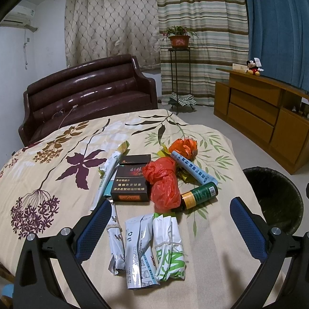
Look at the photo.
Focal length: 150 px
> how far away is the point at (206, 112) from the camera in this shot
In cm, please. Round it.
I'd say 200 cm.
> how far away is the floral cloth seen at (49, 171) from the camera in this shot
In cm, please. Round it.
I'd say 29 cm.
> how far away is the dark cigarette box seen at (131, 183) from the camera in this shot
In cm, please. Round it.
I'd say 21 cm.
> how far away is the point at (188, 99) from the camera in this shot
In cm, please. Round it.
I'd say 194 cm.
> how far away is the point at (140, 148) from the camera in this shot
In cm, please. Round it.
I'd say 32 cm.
> how far away is the point at (275, 97) from the camera in this shot
In cm, please. Round it.
I'd say 82 cm.
> Would you say the point at (144, 215) is behind the point at (257, 113), depth-wise, from the camera's view?
no
> Depth estimate for the point at (207, 141), please. In cm, please. Round it.
Estimated at 31 cm.
